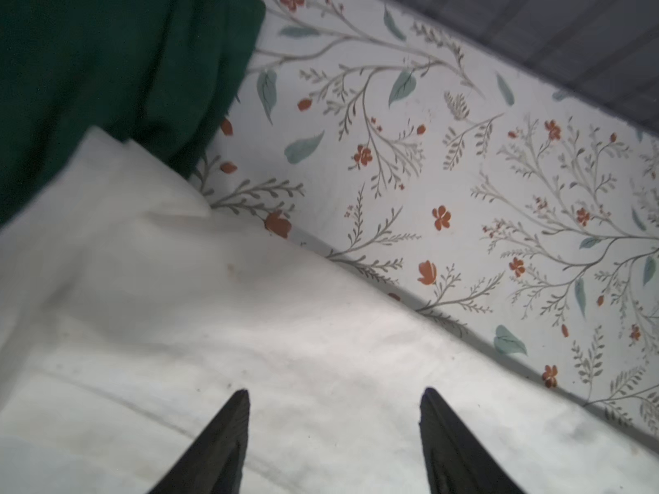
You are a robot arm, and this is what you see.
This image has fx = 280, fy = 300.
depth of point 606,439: 19.1 cm
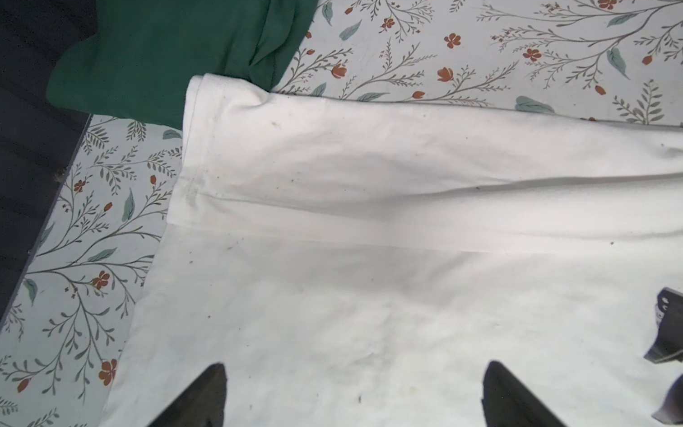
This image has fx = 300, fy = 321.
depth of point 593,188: 21.6 cm
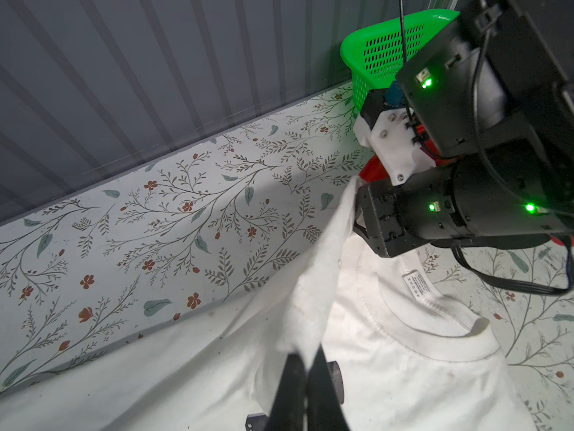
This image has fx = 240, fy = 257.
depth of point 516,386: 23.7 cm
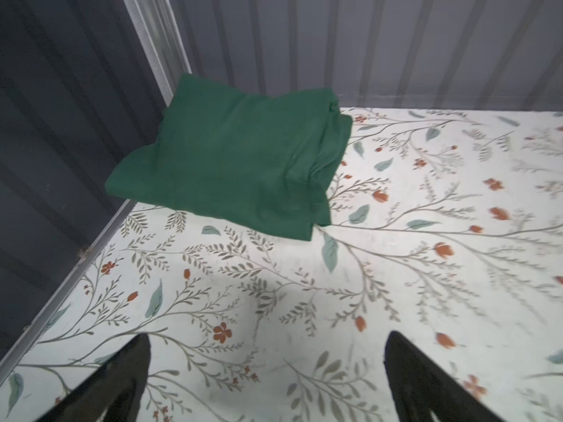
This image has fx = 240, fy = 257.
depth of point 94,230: 30.7 cm
